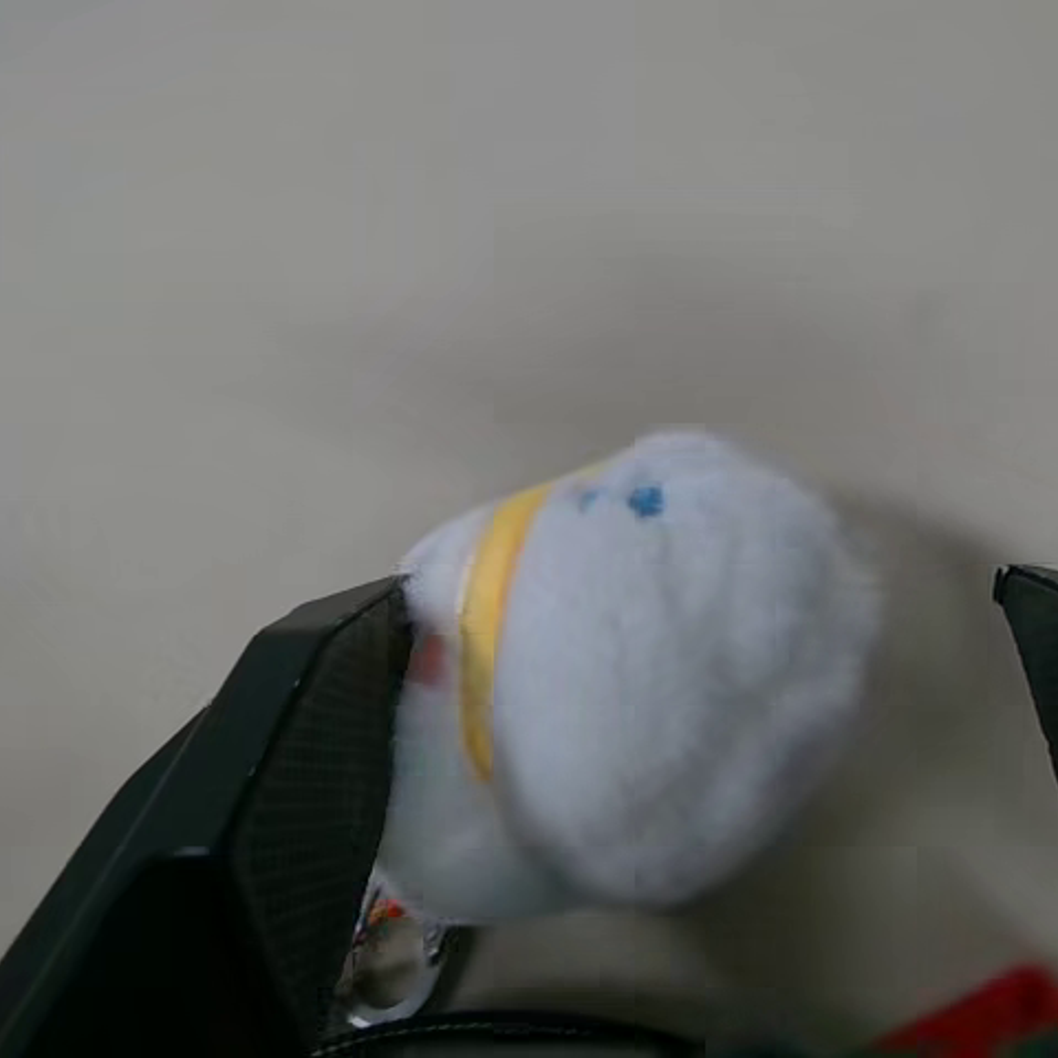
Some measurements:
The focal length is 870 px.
From this photo, how wide is the white-yellow zipper charm?
~4.8 centimeters.
